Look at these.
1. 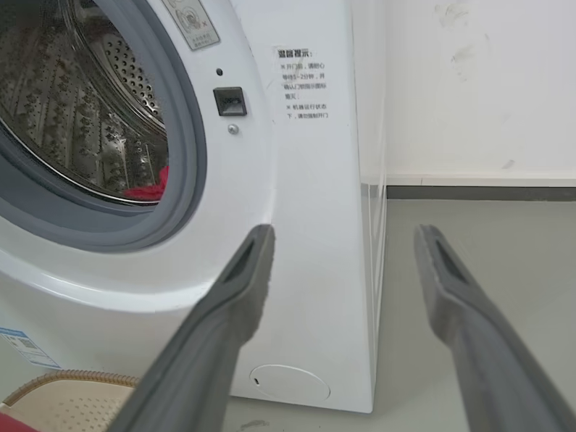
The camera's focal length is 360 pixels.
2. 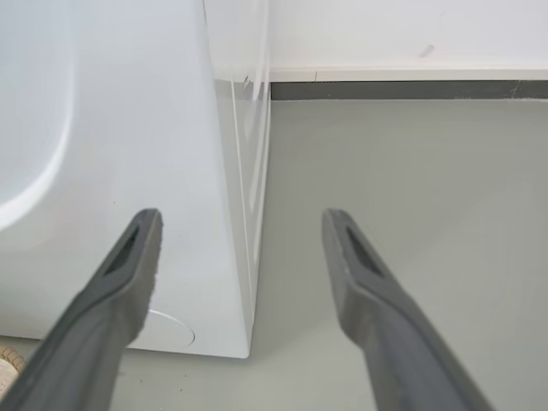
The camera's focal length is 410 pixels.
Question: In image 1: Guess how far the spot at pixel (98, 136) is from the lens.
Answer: 72.0 centimeters

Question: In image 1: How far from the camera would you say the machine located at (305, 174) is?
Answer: 28.3 centimeters

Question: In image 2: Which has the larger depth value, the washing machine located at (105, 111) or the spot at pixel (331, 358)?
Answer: the spot at pixel (331, 358)

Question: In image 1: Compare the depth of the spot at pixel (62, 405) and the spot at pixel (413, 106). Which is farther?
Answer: the spot at pixel (413, 106)

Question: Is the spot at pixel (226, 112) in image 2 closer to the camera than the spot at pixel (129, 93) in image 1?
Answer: yep

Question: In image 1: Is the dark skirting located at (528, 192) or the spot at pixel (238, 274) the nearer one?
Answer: the spot at pixel (238, 274)

